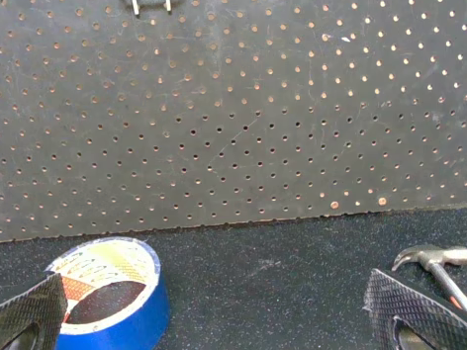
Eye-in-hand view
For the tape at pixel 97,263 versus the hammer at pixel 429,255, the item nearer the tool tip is the tape.
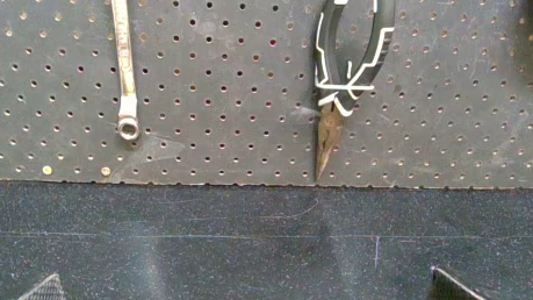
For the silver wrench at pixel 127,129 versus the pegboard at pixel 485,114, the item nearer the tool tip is the silver wrench.
